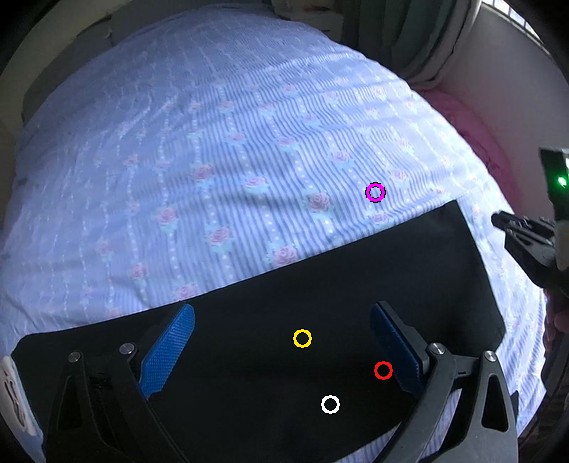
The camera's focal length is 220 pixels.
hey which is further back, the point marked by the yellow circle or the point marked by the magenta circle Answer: The point marked by the magenta circle
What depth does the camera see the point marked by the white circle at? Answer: 14.8 cm
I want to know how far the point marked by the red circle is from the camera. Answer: 15.5 cm
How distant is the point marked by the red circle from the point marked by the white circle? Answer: 5.6 cm
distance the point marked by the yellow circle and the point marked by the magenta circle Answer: 16.8 cm
